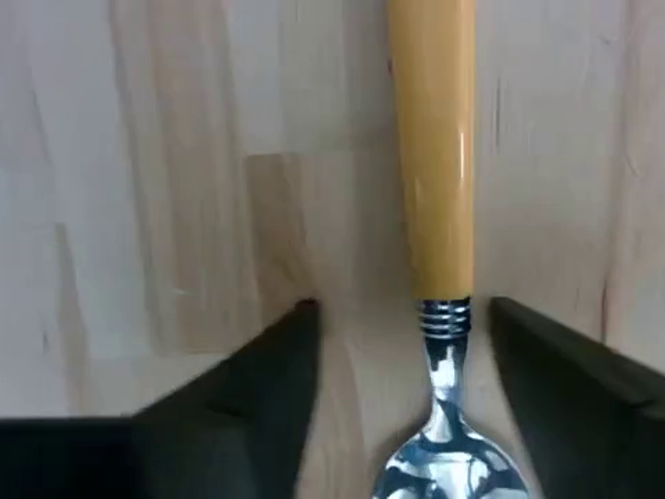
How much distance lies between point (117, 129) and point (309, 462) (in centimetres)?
8.8

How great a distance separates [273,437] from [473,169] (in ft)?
0.213

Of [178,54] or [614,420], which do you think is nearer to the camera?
[614,420]

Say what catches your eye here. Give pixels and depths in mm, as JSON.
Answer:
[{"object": "spoon", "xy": [434, 165], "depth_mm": 85}]

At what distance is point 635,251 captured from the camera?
0.095 meters

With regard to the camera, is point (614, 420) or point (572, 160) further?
point (572, 160)

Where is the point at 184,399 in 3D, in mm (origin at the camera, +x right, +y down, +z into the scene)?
(-20, 21, 64)

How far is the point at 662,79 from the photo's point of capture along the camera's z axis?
87 mm

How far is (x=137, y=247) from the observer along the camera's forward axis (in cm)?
10.4

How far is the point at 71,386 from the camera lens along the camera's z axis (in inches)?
4.43

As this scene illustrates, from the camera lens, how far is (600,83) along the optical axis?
0.089 metres

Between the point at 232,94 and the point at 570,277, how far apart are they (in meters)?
0.084

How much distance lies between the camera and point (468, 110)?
0.277 feet

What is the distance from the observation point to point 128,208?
0.336ft

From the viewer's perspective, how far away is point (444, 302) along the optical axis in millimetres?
92

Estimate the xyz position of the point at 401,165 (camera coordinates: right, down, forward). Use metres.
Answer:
(0.014, -0.017, 0.090)

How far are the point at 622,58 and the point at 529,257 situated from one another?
45 millimetres
